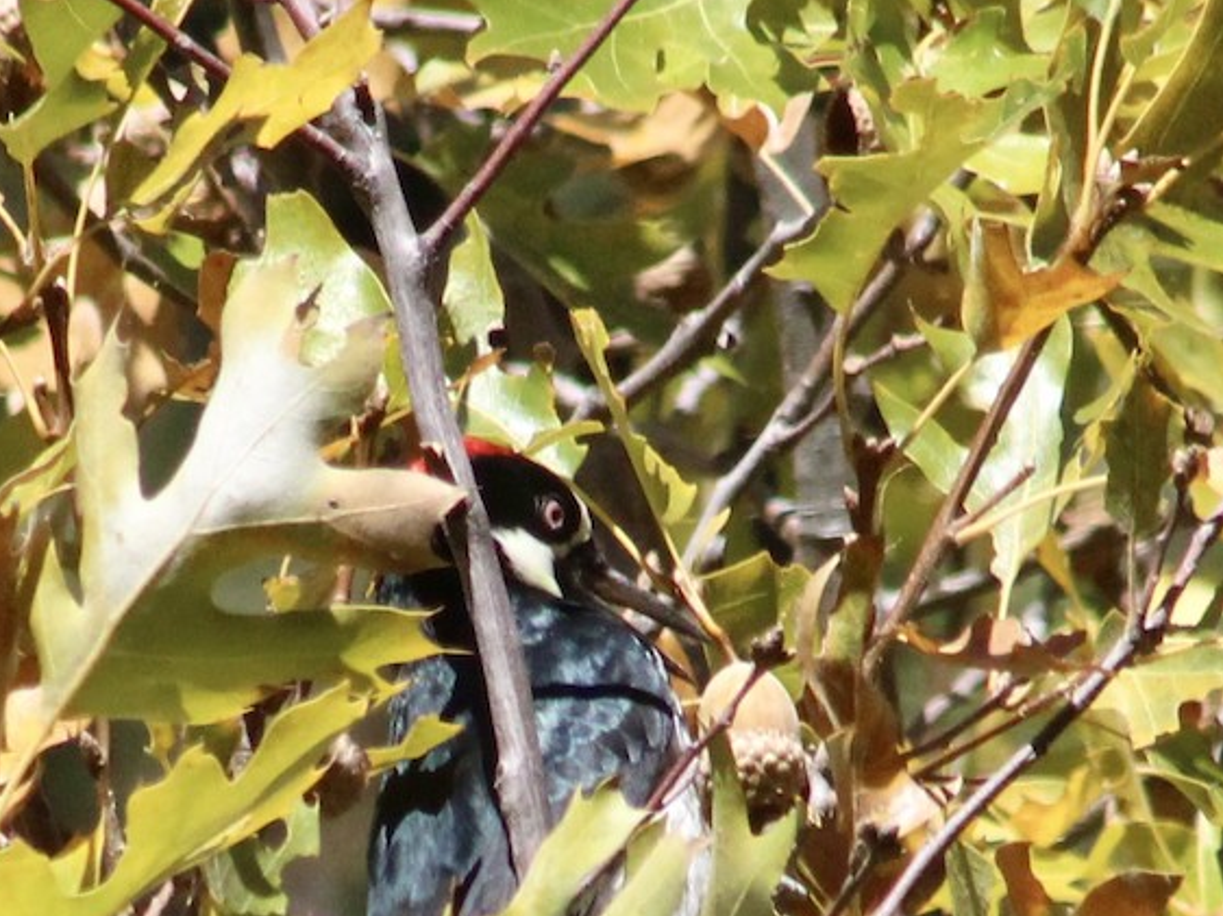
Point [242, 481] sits 0.78 metres from the camera.
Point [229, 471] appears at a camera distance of 0.78 metres.
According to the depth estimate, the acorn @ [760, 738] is 0.88 metres from the camera.
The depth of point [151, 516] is 0.78 metres.
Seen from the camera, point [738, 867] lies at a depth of 0.84 metres.
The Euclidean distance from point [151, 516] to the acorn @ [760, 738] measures 0.16 metres.
